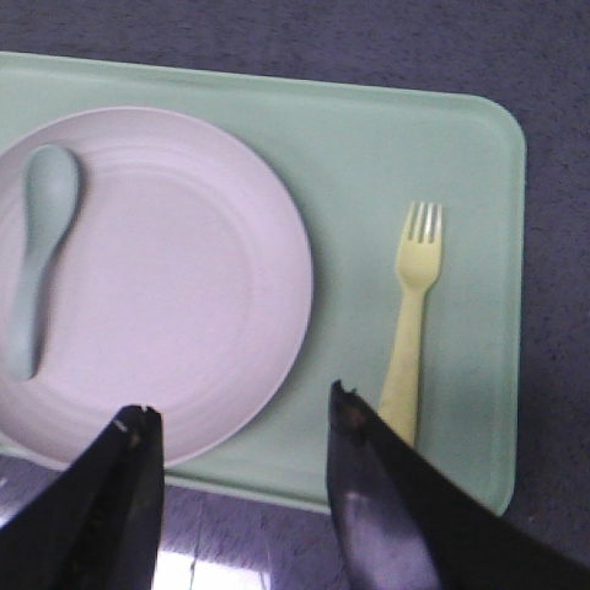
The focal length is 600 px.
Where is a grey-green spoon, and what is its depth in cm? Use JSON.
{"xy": [53, 175], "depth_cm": 38.7}
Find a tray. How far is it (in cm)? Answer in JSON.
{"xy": [355, 153], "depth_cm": 39.1}
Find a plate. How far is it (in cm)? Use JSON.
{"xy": [178, 300], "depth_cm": 37.2}
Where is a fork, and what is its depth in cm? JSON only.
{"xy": [419, 255], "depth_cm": 36.8}
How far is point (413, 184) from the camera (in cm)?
38.1
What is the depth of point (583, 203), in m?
0.371
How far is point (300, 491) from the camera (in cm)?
33.7
